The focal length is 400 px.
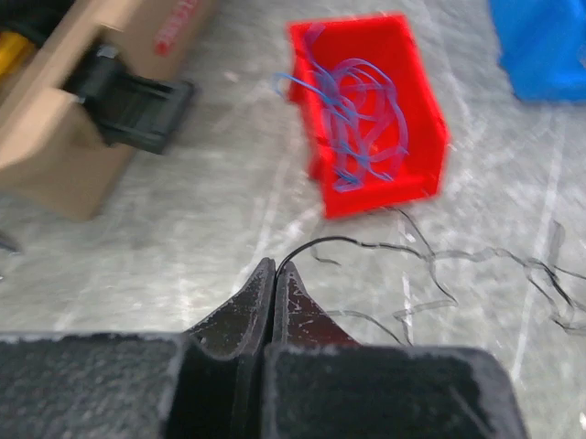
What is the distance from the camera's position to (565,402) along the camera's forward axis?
0.382 m

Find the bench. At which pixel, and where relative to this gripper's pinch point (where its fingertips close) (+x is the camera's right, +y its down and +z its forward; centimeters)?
(184, 229), offset (-10.0, -0.9, 23.3)

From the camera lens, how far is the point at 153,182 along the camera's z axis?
0.391 metres

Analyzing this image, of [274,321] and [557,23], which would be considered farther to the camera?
[557,23]

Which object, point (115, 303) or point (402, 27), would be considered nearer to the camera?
point (115, 303)

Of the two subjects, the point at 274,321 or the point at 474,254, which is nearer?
the point at 274,321

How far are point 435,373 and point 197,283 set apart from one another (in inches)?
14.04

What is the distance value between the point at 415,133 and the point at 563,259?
0.218 m

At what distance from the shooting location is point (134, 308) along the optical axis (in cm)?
35.8

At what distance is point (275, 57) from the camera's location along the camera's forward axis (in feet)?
1.466

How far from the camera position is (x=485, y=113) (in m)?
0.462

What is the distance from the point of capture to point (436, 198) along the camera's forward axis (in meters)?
0.425

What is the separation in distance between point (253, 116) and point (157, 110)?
169mm

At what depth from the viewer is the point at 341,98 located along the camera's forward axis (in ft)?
1.393

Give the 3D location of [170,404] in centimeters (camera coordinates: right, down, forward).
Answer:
(-1.0, 1.5, 3.3)

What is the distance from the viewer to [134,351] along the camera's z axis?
0.033 meters

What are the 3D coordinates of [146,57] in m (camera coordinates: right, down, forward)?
(-0.123, -0.137, 0.335)

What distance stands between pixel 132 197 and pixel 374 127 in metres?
0.260

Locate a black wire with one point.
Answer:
[338,237]
